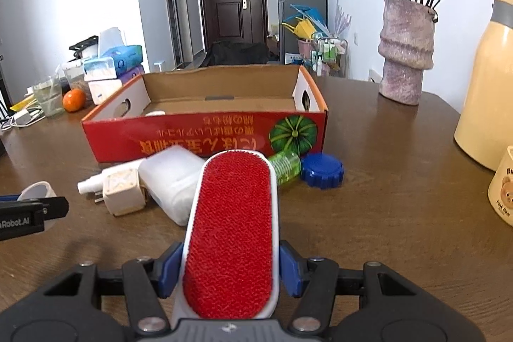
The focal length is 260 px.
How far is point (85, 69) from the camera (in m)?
0.52
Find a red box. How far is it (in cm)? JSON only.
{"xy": [261, 102], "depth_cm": 49.1}
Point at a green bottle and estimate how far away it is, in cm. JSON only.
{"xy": [285, 163], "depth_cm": 28.2}
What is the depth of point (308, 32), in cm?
221.8
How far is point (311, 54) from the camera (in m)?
2.17
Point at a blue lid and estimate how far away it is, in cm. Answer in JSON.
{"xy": [322, 171], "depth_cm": 28.6}
